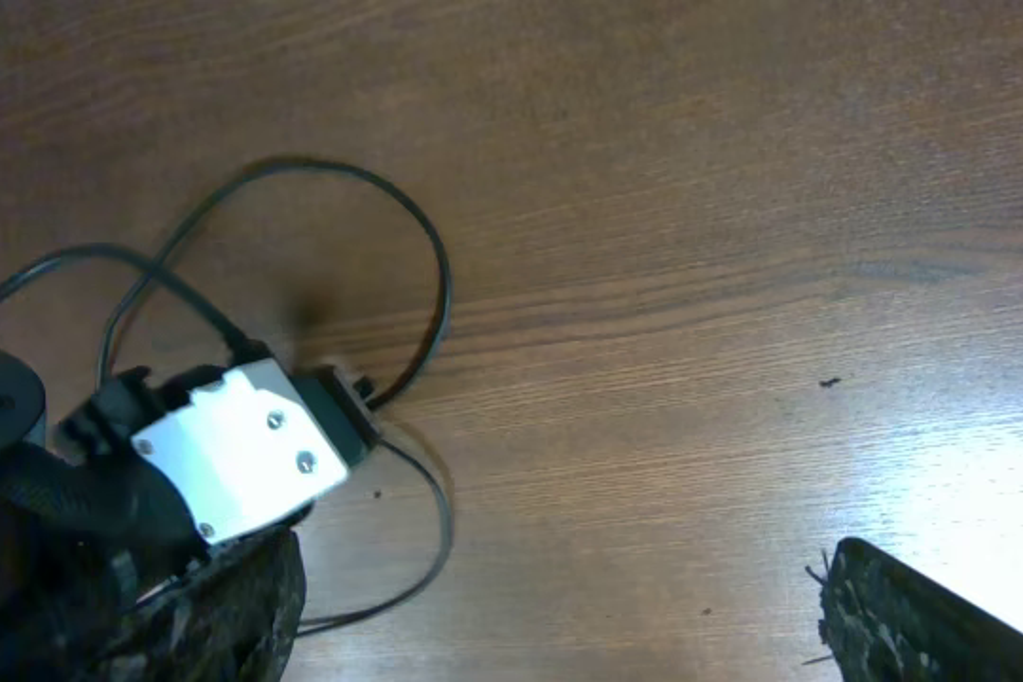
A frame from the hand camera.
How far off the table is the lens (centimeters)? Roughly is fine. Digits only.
31
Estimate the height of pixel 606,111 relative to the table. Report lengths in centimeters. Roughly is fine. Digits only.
0
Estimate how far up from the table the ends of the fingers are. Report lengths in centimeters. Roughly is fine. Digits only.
22
